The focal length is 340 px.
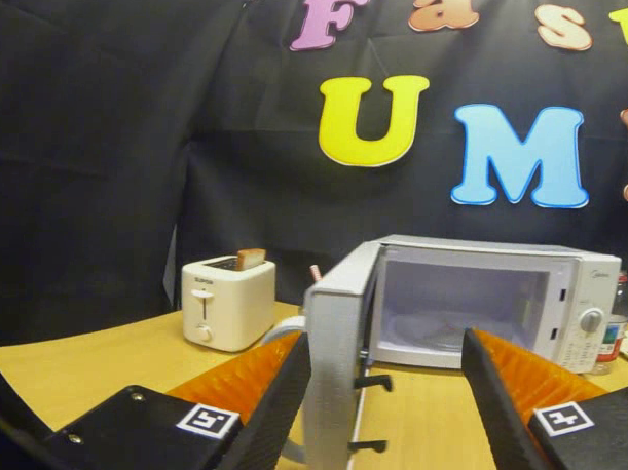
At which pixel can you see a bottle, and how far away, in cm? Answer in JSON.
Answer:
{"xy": [615, 324], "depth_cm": 35.1}

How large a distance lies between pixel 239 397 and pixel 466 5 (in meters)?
1.21

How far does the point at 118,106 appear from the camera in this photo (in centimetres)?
74.6

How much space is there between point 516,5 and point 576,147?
612 mm

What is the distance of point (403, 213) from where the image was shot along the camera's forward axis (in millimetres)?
803

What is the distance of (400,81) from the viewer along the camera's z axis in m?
0.81

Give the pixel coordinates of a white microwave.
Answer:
[504,287]

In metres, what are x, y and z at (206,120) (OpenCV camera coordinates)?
(-0.372, -0.413, 1.014)

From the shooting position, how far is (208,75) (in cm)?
100.3

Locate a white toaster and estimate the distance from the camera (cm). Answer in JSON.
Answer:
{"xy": [226, 302], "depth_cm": 54.7}

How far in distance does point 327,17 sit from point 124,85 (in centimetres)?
72.1

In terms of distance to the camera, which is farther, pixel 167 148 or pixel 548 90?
pixel 167 148

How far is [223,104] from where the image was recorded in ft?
3.27

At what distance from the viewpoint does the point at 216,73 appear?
1.03m

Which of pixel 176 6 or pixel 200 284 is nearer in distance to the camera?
pixel 200 284

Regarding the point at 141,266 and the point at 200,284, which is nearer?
the point at 200,284

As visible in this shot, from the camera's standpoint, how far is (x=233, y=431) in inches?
3.02

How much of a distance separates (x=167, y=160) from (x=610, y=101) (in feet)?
4.22

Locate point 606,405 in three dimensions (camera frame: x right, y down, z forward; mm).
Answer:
(75, 60, 54)

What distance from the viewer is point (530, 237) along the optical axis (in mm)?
668
